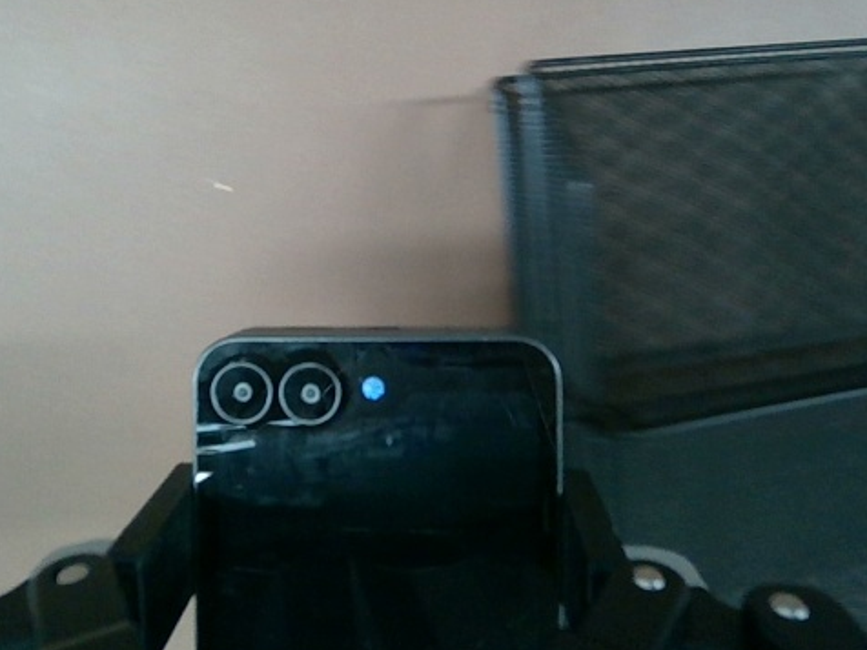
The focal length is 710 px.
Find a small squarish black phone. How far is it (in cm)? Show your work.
Position in the image: (379, 474)
Edge pixels: (197, 501), (556, 501)
Size in pixels = 556 - 197 = 359 px
True size: about 7.2 cm
Depth = focal length * true size / size in pixels = 710 * 7.2 / 359 = 14.2 cm
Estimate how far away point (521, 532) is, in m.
0.14
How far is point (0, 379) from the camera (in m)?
0.35
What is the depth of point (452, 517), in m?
0.14
